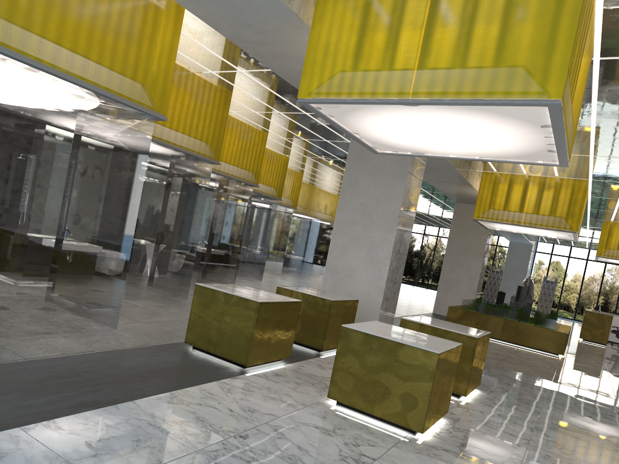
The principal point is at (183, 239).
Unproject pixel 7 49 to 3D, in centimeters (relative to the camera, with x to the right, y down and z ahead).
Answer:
(-227, -246, 667)

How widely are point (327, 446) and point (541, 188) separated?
16348 millimetres

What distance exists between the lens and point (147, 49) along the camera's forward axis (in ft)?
28.2

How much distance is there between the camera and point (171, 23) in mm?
8934

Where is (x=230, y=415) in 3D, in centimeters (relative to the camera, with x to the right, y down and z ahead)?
(54, 209, 613)

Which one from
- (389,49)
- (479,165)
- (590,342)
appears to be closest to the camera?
(389,49)

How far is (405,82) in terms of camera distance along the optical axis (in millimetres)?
6393

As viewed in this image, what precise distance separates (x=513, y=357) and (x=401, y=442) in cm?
1125

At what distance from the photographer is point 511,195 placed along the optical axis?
18.1 m

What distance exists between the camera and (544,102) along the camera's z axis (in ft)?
18.0

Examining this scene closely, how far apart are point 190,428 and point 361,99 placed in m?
4.63

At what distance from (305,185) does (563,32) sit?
1081 inches

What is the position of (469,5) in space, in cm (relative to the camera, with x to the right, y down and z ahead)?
(334, -274, 602)

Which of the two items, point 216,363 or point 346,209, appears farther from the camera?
point 346,209

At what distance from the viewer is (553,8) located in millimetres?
5515

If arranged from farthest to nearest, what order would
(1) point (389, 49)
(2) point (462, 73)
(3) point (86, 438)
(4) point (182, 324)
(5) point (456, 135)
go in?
(4) point (182, 324) > (5) point (456, 135) > (1) point (389, 49) > (2) point (462, 73) > (3) point (86, 438)

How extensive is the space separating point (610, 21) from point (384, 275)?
23.1 feet

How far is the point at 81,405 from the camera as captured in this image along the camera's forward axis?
5600 millimetres

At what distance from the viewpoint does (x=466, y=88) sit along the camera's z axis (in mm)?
5971

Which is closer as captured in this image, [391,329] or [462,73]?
[462,73]

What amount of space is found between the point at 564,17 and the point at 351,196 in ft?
26.8

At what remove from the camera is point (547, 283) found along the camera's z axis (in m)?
19.6

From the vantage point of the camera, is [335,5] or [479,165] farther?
[479,165]
